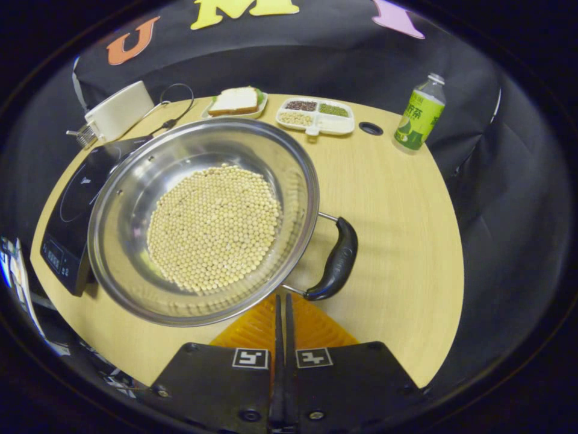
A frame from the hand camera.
I'd like the distance from the camera to the spot at <154, 258>.
1) 0.056 metres
2) 0.195 metres
3) 0.085 metres
4) 0.129 metres
2) 0.195 metres
For the spot at <338, 183> and the spot at <242, 246>, how much farther from the camera is the first?
1) 0.041 metres
2) 0.015 metres
3) 0.025 metres
4) 0.067 metres
4) 0.067 metres
The spot at <194, 263> — depth?
1) 0.364 metres
2) 0.106 metres
3) 0.196 metres
4) 0.675 metres
3) 0.196 metres
Give me the range from the camera to the spot at <334, 163>.
1) 0.298 metres
2) 0.170 metres
3) 0.524 metres
4) 0.097 metres
1) 0.298 metres
please estimate depth for the spot at <419, 316>
1) 0.262 metres
2) 0.167 metres
2) 0.167 metres
Range to the spot at <139, 249>?
1) 0.340 metres
2) 0.195 metres
2) 0.195 metres
If you stretched a string from the spot at <338, 183> straight to the spot at <419, 316>, how long would it be?
1) 0.140 metres
2) 0.238 metres
2) 0.238 metres
